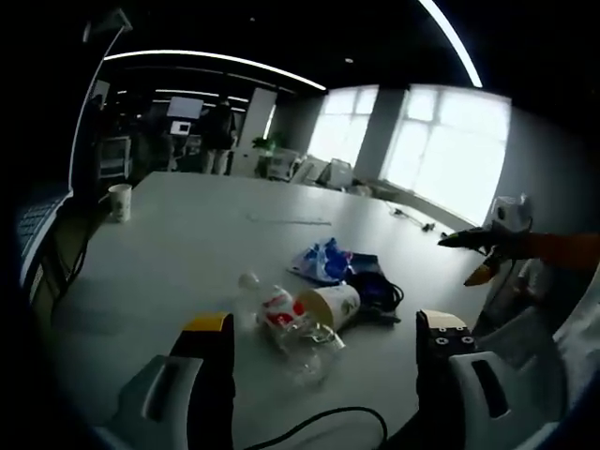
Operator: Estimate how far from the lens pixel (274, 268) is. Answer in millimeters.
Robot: I'd estimate 373 millimeters.
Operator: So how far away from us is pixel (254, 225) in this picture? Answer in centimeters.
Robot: It's 52.1 centimeters away.
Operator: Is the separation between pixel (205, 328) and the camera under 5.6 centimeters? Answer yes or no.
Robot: no
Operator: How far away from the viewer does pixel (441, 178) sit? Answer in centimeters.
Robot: 216.2 centimeters from the camera.
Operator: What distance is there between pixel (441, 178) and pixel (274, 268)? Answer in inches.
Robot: Roughly 100.4 inches.
